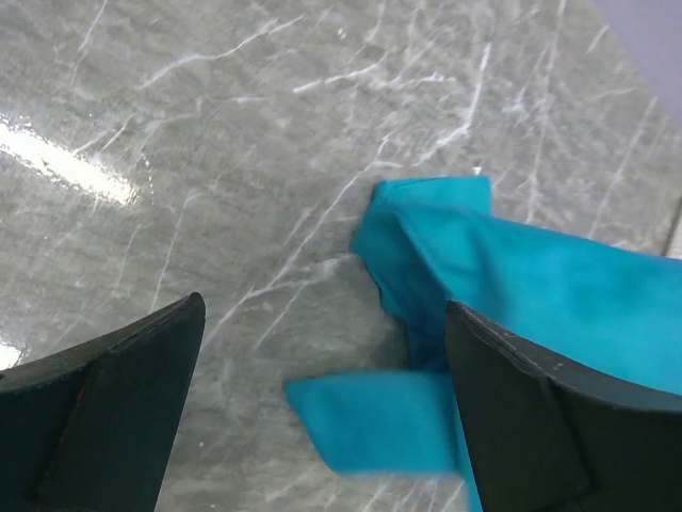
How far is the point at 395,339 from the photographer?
0.353 m

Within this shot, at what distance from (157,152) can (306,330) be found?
0.515 ft

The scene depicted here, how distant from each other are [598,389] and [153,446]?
0.106 meters

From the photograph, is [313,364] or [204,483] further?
[313,364]

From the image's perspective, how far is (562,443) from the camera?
7.0 centimetres

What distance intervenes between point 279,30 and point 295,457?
0.309 meters

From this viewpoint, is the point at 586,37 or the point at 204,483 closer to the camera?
the point at 204,483

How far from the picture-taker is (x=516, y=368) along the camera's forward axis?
88mm

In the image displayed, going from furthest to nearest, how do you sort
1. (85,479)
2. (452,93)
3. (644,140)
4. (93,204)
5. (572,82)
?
1. (644,140)
2. (572,82)
3. (452,93)
4. (93,204)
5. (85,479)

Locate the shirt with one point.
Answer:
(501, 277)

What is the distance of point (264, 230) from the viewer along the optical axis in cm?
29.1

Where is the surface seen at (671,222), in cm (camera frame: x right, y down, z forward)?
(50.2, -5.5, 62.3)

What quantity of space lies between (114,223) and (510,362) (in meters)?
0.232

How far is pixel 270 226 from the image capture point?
29.3 cm

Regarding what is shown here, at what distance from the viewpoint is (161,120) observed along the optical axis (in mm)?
255

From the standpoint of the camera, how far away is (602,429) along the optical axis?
0.194ft

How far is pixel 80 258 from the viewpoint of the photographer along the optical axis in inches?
9.24

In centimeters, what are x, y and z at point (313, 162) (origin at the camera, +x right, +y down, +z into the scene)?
(-1.9, -7.1, 31.0)
